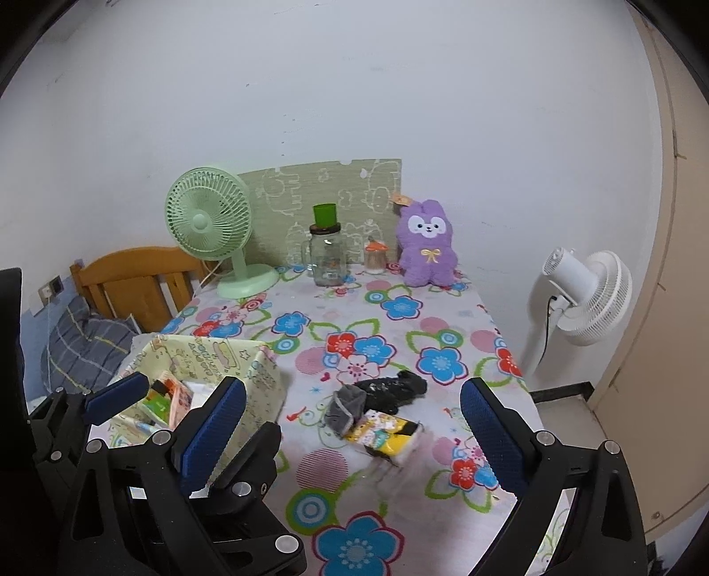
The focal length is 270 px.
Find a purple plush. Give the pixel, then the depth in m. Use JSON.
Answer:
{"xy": [426, 246], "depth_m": 0.597}

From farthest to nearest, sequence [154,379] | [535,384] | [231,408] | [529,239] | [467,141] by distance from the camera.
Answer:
1. [535,384]
2. [529,239]
3. [467,141]
4. [154,379]
5. [231,408]

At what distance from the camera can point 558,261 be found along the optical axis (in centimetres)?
54.8

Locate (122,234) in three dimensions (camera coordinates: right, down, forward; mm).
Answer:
(-881, -267, 748)

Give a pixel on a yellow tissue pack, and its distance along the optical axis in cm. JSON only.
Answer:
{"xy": [383, 431], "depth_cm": 26.3}

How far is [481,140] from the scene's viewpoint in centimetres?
56.0

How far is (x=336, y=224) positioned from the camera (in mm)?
597

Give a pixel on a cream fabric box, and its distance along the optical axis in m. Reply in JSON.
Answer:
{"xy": [260, 375], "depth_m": 0.288}

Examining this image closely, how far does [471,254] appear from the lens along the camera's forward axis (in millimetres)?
723

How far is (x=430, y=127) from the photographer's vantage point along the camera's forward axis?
1.847 ft

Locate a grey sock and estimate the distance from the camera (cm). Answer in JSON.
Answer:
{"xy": [344, 408], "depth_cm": 27.2}

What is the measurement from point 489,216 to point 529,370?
67.8 cm

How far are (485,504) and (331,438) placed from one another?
197mm

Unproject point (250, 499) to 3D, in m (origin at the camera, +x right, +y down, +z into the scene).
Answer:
(-0.035, 0.068, 0.072)

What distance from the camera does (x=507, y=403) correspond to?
31.4cm

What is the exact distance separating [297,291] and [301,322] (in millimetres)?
136

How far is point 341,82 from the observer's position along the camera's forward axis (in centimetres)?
51.7

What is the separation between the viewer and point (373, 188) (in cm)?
66.2

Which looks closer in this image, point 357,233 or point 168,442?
point 168,442

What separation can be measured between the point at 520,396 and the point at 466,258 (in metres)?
0.496
